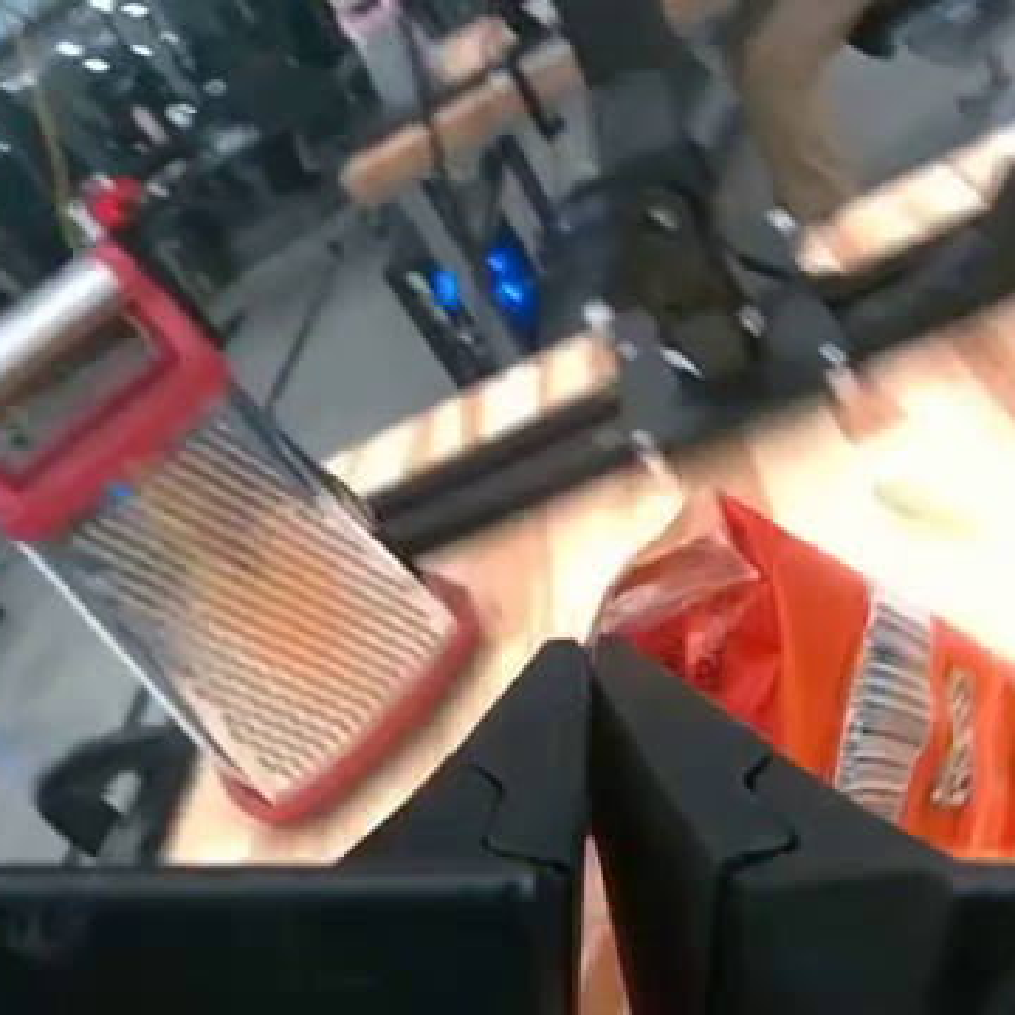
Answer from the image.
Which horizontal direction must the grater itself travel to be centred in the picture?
Right.

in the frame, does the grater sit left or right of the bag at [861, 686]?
Left.

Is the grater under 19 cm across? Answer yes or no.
Yes.

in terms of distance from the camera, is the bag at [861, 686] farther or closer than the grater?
Closer.

